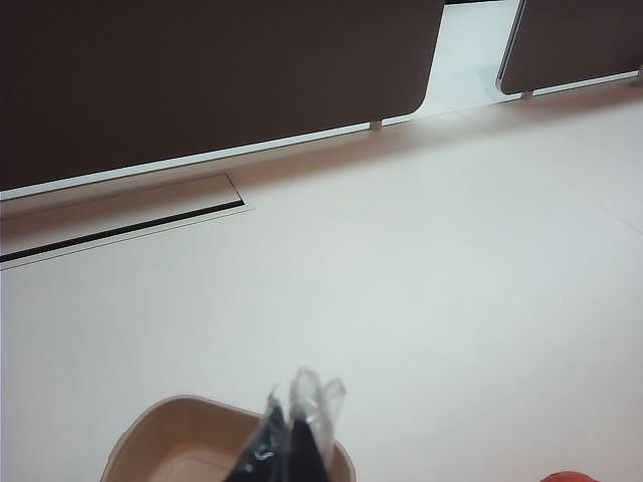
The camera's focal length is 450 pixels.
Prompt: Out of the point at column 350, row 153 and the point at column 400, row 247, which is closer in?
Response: the point at column 400, row 247

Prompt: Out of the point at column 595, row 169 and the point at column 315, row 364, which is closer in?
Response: the point at column 315, row 364

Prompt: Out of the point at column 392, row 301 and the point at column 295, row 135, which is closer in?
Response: the point at column 392, row 301

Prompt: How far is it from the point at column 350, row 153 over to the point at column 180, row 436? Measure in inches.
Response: 22.1 inches

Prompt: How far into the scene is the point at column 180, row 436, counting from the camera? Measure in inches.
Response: 15.9 inches

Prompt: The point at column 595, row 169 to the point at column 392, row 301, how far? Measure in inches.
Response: 20.7 inches

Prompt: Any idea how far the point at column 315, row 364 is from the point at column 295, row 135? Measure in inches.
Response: 17.6 inches

